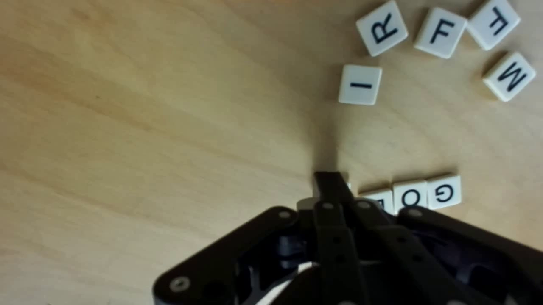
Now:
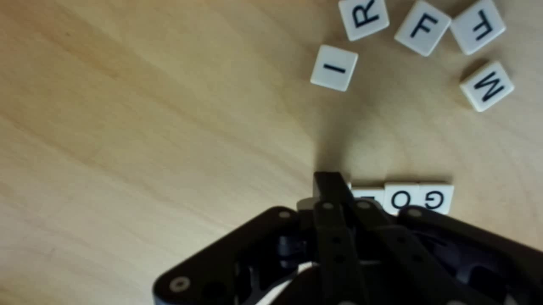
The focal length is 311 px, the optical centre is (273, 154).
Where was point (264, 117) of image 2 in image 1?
[298, 142]
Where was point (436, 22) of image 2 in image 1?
[453, 25]
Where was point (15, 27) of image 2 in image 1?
[44, 98]
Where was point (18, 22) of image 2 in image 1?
[47, 93]
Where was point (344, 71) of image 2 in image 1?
[371, 86]
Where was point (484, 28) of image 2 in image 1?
[500, 22]
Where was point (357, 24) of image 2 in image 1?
[377, 40]
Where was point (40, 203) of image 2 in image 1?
[90, 261]
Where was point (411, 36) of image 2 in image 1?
[431, 42]
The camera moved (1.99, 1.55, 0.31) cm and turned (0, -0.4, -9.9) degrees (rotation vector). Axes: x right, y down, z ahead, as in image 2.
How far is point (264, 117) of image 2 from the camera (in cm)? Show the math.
Same point in image 1: (298, 142)
Lens distortion: small
Without the rotation = (298, 142) rotated by (0, 0.4, 9.9) degrees = (302, 147)
Parallax in x = 302 − 264 = 38 px
Pixels from centre = 302 − 273 = 29 px
Depth = (focal length × move right − pixels from centre × move ahead) / parallax = (311 × 1.99 − 29 × 0.31) / 38 = (618.89 − 8.99) / 38 = 609.9 / 38 = 16.1 cm
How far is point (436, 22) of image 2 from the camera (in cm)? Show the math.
Same point in image 1: (453, 25)
Lens distortion: small
Without the rotation = (453, 25) rotated by (0, 0.4, 9.9) degrees = (476, 58)
Parallax in x = 476 − 436 = 40 px
Pixels from centre = 476 − 273 = 203 px
Depth = (focal length × move right − pixels from centre × move ahead) / parallax = (311 × 1.99 − 203 × 0.31) / 40 = (618.89 − 62.93) / 40 = 555.96 / 40 = 13.9 cm
